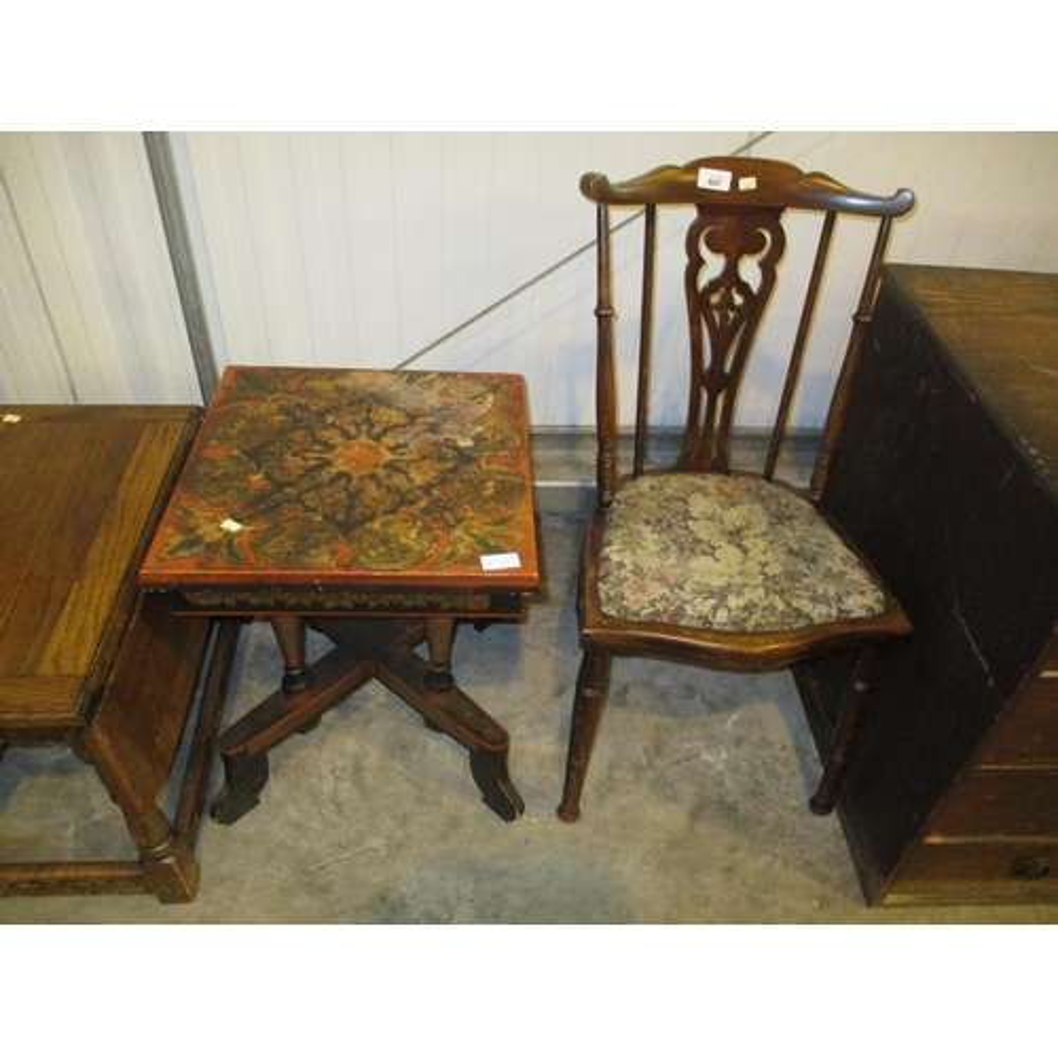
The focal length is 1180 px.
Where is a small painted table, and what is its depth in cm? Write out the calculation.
Position in the image: (356, 544)
Endpoints: (242, 815), (365, 371)
Size in the image = √((365 − 242)² + (815 − 371)²) = 461 px
Physical size ≈ 61.0 cm
Depth = focal length × physical size / size in the image = 1180 × 61.0 / 461 = 156.1 cm
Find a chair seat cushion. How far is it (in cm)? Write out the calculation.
Position in the image: (726, 557)
Endpoints: (606, 538), (881, 593)
Size in the image = √((881 − 606)² + (593 − 538)²) = 280 px
Physical size ≈ 37.6 cm
Depth = focal length × physical size / size in the image = 1180 × 37.6 / 280 = 158.5 cm
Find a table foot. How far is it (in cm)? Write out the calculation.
Position in the image: (240, 786)
Endpoints: (221, 822), (257, 754)
Size in the image = √((257 − 221)² + (822 − 754)²) = 77 px
Physical size ≈ 11.2 cm
Depth = focal length × physical size / size in the image = 1180 × 11.2 / 77 = 171.6 cm
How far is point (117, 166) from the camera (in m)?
1.758
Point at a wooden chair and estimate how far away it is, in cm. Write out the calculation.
Position in the image: (705, 513)
Endpoints: (737, 163), (813, 805)
Size in the image = √((813 − 737)² + (805 − 163)²) = 646 px
Physical size ≈ 86.7 cm
Depth = focal length × physical size / size in the image = 1180 × 86.7 / 646 = 158.4 cm
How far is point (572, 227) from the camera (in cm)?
188.3
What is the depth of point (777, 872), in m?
1.707
